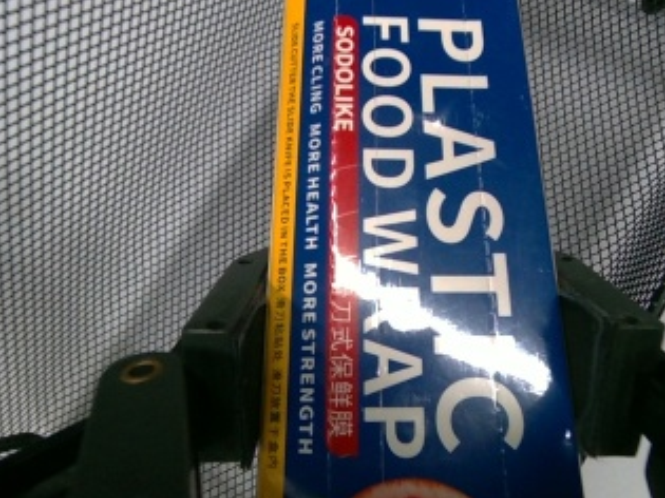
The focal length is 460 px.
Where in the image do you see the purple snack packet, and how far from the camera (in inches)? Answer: I can't answer that: there isn't a purple snack packet in the photo.
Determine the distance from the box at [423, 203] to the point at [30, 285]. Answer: Roughly 8.7 inches.
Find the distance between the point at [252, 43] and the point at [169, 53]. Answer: Roughly 1.7 inches.
